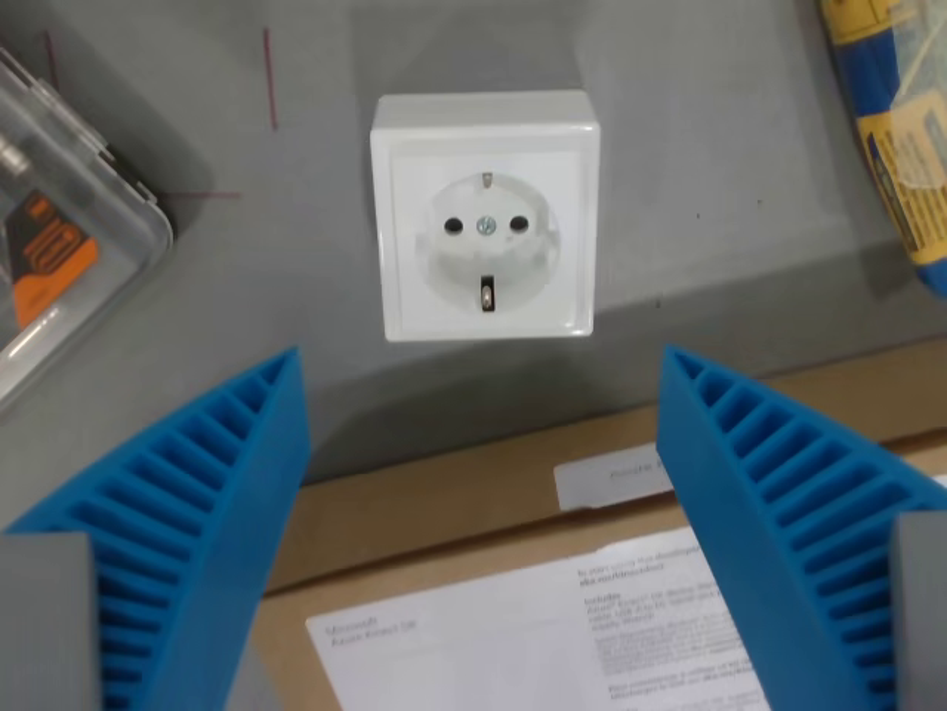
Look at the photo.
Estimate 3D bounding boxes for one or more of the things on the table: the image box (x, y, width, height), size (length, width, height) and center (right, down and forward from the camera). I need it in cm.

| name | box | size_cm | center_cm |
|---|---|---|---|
| white power socket | [371, 90, 228, 251] | [6.2, 5.9, 5.1] | [0.3, -4.3, 26.6] |

